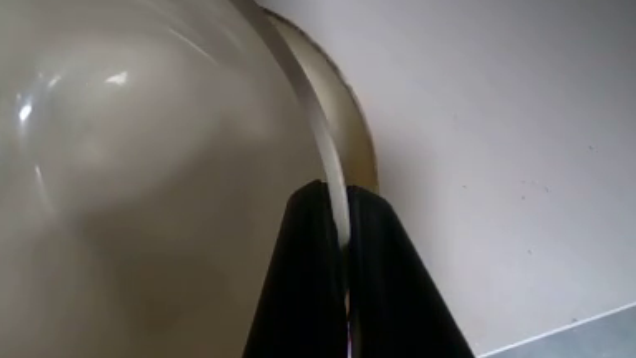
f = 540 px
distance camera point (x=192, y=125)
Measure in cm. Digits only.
17.8
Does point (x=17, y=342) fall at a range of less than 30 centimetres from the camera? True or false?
True.
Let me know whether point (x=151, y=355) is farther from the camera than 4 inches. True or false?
True.
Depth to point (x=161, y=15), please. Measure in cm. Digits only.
16.3
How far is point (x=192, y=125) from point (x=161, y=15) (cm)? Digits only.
3.5
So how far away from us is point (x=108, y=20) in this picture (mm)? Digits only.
168
